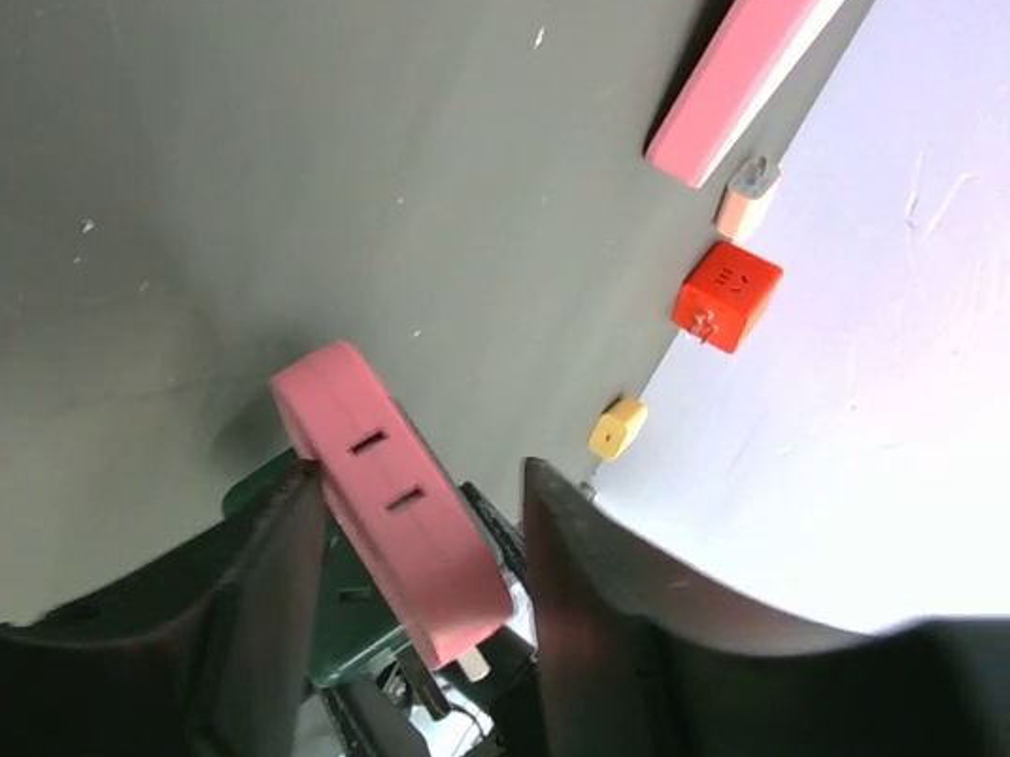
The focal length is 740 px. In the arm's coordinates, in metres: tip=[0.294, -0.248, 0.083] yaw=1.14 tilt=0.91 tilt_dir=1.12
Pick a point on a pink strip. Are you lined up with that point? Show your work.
Pink strip: pixel (391, 499)
Going straight down, the gripper lands at: (194, 325)
Offset right in the image ~ -0.013 m (measured in the arm's xy plane; from this camera angle, the point appears right of the landing spot)
Offset up in the image ~ 0.014 m (measured in the arm's xy plane; from this camera angle, the point appears below the landing spot)
Image right, in the arm's axes = (cos(yaw), sin(yaw)) = (cos(1.14), sin(1.14)) = (0.418, 0.909)
Image up, in the arm's axes = (-sin(yaw), cos(yaw)) = (-0.909, 0.418)
Move = offset right * image right + offset up * image up = -0.013 * (0.418, 0.909) + 0.014 * (-0.909, 0.418) = (-0.018, -0.006) m
New position = tip + move = (0.294, -0.248) + (-0.018, -0.006) = (0.276, -0.254) m
Length of the move = sqrt((-0.018)**2 + (-0.006)**2) = 0.019 m
Lined up (within 0.02 m)? 0.019 < 0.02, so yes
